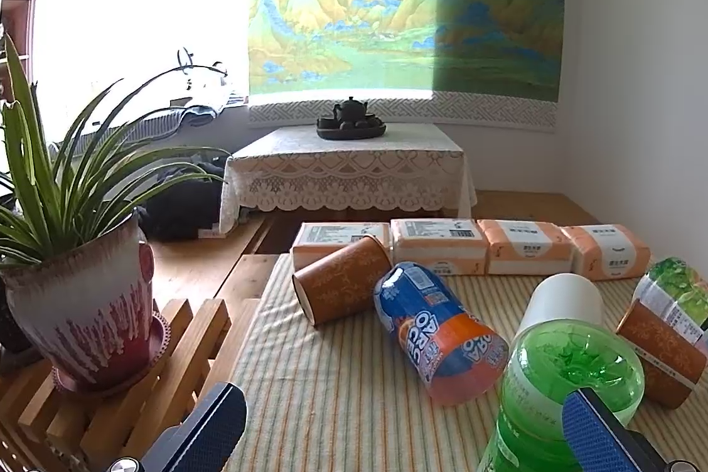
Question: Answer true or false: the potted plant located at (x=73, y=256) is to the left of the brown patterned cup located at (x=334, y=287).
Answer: true

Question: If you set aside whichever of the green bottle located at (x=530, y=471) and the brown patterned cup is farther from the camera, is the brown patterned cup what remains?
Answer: no

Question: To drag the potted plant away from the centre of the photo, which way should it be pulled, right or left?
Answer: left

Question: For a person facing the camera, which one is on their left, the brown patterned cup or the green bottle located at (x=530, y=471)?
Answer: the green bottle

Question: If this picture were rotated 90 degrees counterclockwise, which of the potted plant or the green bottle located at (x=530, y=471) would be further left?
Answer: the potted plant

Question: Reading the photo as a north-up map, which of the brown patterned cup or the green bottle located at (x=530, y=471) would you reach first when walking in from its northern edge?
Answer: the brown patterned cup

